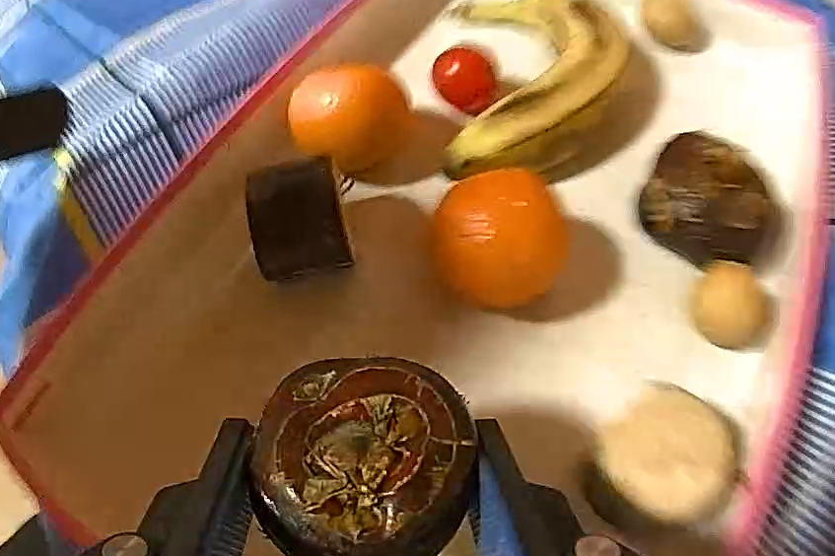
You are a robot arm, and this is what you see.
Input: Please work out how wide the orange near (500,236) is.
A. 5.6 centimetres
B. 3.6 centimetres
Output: B
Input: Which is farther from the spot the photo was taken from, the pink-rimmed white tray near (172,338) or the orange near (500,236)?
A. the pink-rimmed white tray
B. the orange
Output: A
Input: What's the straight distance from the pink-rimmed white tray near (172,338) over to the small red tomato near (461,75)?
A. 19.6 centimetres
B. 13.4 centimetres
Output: B
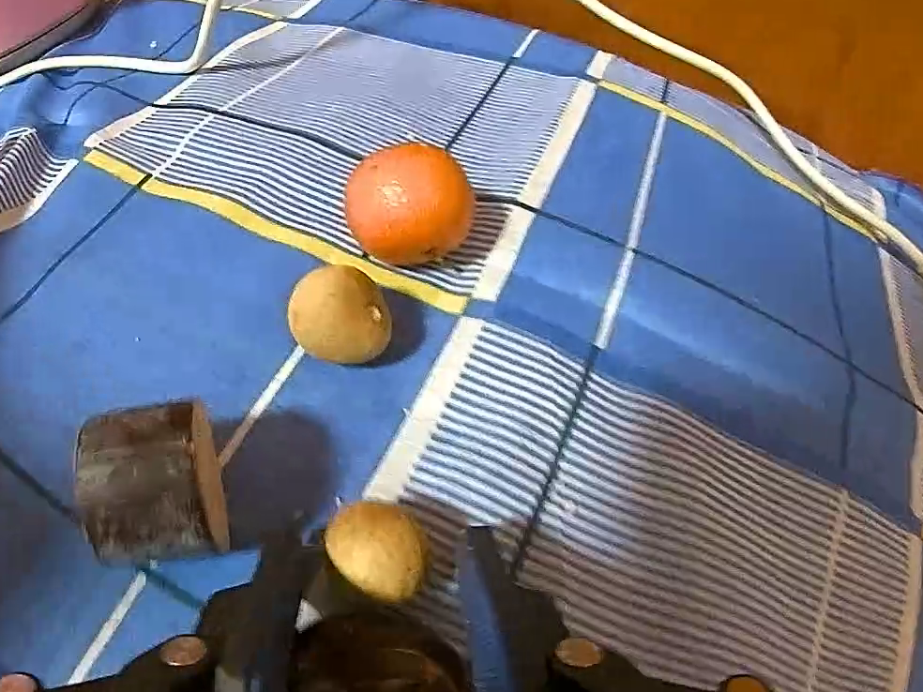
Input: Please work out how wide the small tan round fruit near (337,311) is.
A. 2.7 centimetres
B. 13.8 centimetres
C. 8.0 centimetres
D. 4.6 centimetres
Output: A
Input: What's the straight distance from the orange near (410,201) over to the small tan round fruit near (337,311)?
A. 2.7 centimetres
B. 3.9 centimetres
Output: B
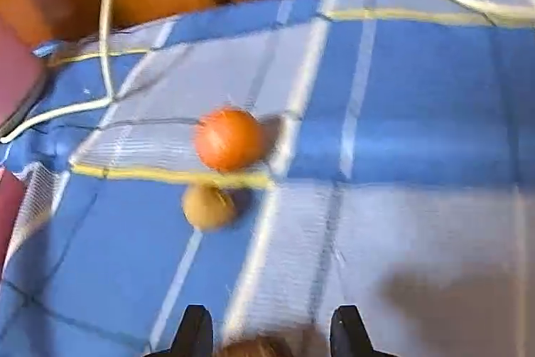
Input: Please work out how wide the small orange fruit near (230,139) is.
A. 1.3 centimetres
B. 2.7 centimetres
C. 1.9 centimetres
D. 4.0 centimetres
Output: D
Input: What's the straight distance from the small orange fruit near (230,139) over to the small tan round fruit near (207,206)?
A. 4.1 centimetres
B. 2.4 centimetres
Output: A
